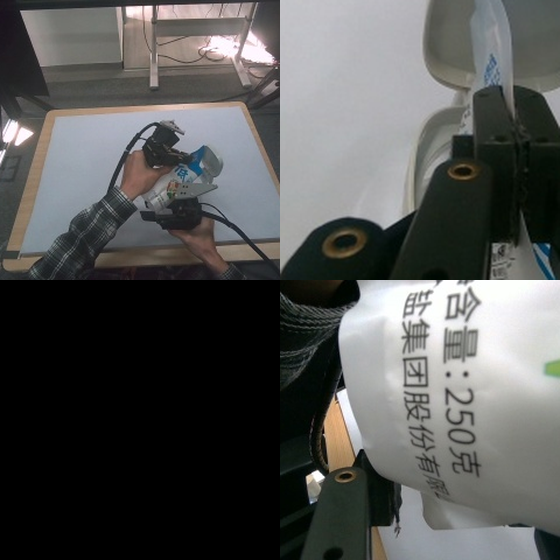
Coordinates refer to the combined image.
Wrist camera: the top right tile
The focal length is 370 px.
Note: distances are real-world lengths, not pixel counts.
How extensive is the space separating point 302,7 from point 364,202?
180 millimetres

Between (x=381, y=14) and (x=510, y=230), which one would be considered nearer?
(x=510, y=230)

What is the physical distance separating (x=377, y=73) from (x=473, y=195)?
0.813 feet

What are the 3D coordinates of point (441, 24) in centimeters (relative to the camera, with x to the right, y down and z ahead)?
(0.9, -4.8, 14.9)

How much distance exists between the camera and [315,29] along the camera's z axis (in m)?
0.318

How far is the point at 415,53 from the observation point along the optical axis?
0.318 m

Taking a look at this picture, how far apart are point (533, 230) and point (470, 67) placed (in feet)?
0.339

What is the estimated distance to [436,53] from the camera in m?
0.163

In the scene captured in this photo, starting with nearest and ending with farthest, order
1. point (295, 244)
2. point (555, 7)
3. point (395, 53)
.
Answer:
1. point (555, 7)
2. point (295, 244)
3. point (395, 53)

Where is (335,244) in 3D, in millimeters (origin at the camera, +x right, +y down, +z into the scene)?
(-14, 17, 65)

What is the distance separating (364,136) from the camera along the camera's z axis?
0.922 feet

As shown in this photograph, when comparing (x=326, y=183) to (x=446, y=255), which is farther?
(x=326, y=183)

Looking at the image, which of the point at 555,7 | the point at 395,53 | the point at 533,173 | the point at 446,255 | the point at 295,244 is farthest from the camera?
the point at 395,53

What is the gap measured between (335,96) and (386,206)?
96 millimetres

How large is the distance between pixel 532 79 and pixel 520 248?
10.9cm

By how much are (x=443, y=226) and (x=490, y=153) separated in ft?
0.092

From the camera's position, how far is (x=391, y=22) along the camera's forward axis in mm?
330

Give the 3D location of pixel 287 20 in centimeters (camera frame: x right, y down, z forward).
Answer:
(-10.8, -9.9, 31.9)

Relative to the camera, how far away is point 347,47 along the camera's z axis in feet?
1.029

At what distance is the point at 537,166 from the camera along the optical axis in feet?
0.275

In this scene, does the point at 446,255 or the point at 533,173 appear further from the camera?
the point at 533,173

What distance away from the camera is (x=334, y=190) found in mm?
262

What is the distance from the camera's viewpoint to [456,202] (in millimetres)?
69
